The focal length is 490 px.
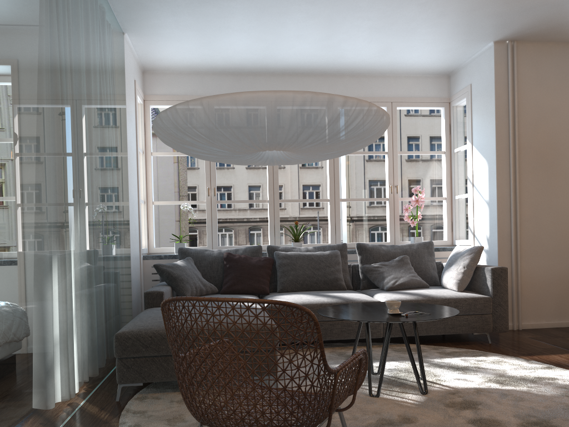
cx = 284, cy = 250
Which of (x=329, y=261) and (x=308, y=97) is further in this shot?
(x=329, y=261)

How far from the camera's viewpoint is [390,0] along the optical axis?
3878 mm

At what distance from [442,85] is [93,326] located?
15.2ft

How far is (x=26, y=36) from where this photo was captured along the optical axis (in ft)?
7.16

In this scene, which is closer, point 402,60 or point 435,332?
point 435,332

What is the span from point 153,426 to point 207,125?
1549 mm

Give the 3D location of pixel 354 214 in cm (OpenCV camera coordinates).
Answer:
(793, -401, 5545)

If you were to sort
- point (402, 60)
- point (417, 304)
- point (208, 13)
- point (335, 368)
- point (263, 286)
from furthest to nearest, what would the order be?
point (402, 60)
point (263, 286)
point (208, 13)
point (417, 304)
point (335, 368)

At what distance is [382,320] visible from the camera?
263 centimetres

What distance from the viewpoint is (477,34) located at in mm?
4554

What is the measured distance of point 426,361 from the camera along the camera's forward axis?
3593 mm

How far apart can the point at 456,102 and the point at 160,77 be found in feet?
10.8

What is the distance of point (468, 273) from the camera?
14.3 ft

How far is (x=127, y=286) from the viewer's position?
4202mm

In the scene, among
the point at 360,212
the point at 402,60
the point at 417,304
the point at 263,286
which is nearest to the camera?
the point at 417,304

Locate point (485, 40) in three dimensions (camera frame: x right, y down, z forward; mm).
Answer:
(1926, -2009, 4699)

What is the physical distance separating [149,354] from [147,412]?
36 cm

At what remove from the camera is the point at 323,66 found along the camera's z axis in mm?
5303

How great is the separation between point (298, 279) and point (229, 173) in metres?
57.9

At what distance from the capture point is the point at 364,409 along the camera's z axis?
102 inches

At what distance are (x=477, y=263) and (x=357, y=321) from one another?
7.07ft

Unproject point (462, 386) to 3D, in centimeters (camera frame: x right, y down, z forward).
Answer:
(107, 82, 296)

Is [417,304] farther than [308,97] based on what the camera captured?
Yes
